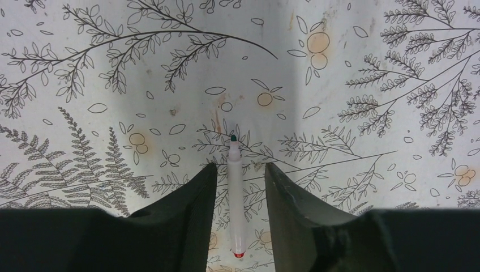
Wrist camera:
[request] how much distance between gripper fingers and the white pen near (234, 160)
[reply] 0.7 cm, roughly.
